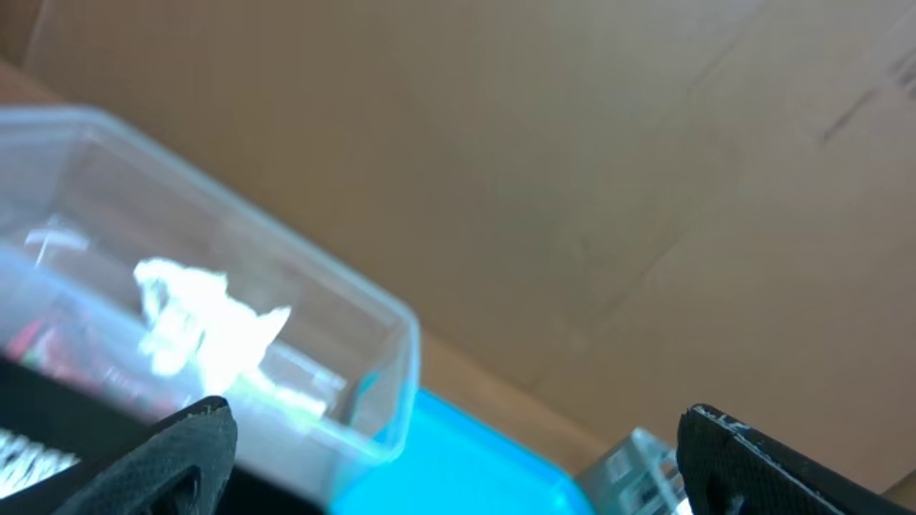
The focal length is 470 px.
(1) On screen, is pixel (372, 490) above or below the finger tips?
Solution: below
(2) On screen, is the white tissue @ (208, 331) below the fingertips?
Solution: no
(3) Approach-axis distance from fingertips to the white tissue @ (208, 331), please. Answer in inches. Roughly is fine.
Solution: 8 inches
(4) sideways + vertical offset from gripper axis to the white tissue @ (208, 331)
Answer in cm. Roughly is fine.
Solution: left: 18 centimetres; down: 12 centimetres
